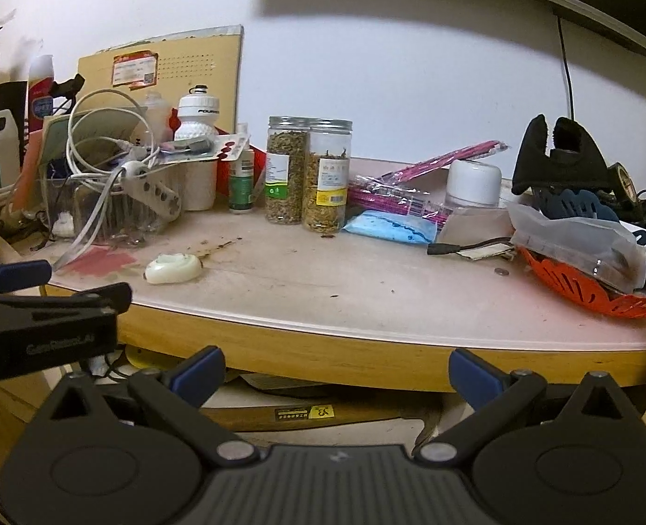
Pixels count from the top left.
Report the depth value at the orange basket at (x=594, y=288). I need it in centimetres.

about 25.2 centimetres

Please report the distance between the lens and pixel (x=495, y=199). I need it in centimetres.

about 46.8 centimetres

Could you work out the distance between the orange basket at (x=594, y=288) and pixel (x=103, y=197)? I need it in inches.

about 19.6 inches

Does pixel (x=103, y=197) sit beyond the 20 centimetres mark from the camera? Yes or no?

yes

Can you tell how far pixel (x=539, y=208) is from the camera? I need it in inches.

about 14.2 inches

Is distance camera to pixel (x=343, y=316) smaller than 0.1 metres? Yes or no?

no

